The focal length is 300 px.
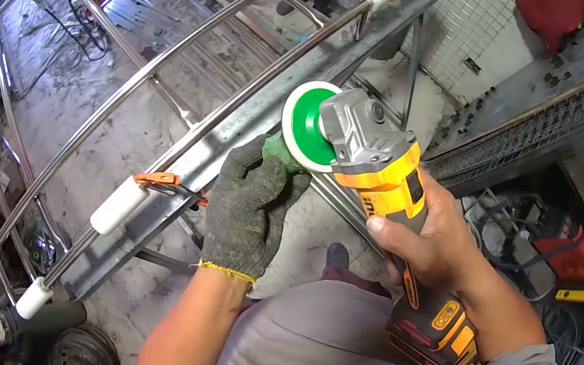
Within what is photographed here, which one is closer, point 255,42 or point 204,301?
point 204,301

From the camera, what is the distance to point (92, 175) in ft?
5.323

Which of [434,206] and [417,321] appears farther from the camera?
[417,321]

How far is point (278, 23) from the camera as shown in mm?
1808

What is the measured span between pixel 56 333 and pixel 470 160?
230.3 cm

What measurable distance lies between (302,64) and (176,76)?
4.418ft

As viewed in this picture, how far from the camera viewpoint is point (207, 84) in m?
1.708

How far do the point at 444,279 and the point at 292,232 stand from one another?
1.339m

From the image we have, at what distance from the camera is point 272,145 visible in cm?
29.7

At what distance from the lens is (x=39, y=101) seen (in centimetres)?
175.8

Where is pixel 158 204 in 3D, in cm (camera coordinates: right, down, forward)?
(-29.6, 5.3, 61.6)

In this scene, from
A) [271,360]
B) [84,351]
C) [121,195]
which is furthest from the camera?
[84,351]

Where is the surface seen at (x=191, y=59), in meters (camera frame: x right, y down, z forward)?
(-0.670, -0.832, 1.795)

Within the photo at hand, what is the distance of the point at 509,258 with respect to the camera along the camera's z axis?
127.1cm

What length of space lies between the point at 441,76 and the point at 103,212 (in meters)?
2.004

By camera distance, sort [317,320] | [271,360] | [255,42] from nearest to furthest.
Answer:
1. [271,360]
2. [317,320]
3. [255,42]

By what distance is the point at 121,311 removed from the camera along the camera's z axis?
1404 mm

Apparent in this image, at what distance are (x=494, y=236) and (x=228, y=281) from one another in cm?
165.2

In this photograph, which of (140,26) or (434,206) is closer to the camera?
(434,206)

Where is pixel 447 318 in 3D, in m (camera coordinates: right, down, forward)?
(0.182, 0.156, 0.281)

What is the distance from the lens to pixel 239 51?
1.764m

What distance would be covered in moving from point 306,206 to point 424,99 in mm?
1082

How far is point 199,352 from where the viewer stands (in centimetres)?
30.0
